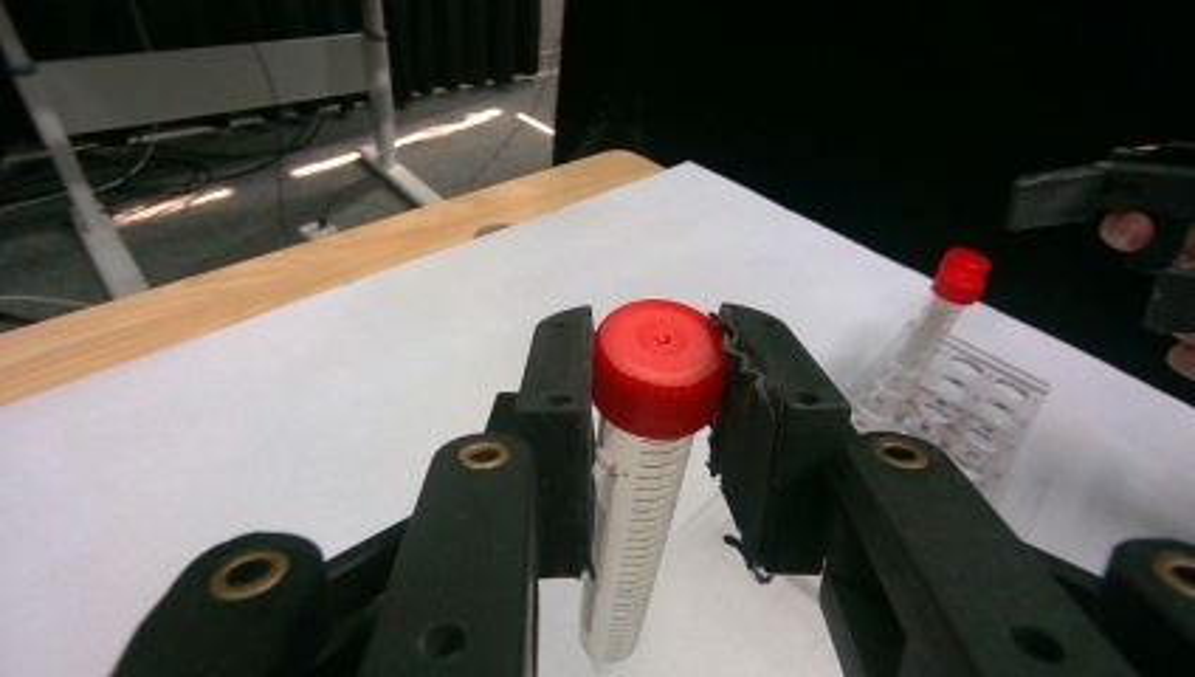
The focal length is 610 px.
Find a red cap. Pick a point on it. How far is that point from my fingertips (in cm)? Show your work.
Where the fingertips would meet: at (650, 380), depth ≈ 11.4 cm
Red cap: at (658, 342), depth ≈ 8.5 cm
Forward = object depth − fingertip depth = 8.5 − 11.4 = -2.9 cm
Right of the fingertips ≈ -0.1 cm
Down from the fingertips ≈ -0.7 cm
Distance = √(forward² + right² + down²) = √((-2.9)² + (-0.1)² + (-0.7)²) = 3.0 cm
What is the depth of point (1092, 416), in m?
0.423
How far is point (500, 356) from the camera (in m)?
0.401
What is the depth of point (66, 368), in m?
0.372
